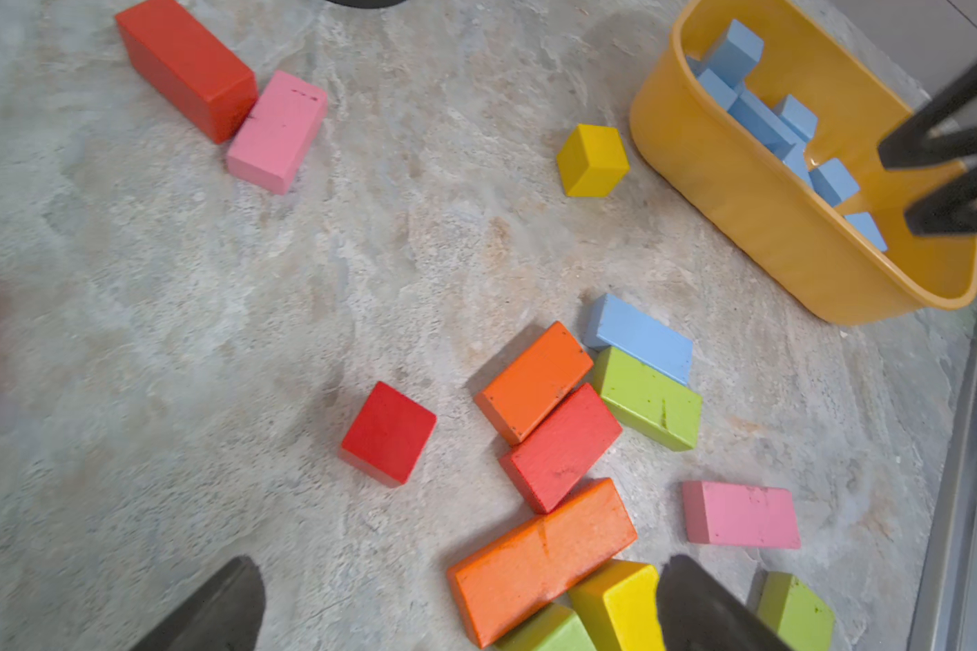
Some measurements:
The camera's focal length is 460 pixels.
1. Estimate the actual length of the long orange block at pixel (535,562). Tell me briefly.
Around 8.5 cm long.
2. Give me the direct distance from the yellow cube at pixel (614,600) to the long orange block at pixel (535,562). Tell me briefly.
Somewhere around 3.3 cm.
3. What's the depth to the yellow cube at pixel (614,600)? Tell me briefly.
The camera is 18.5 cm from the yellow cube at pixel (614,600).
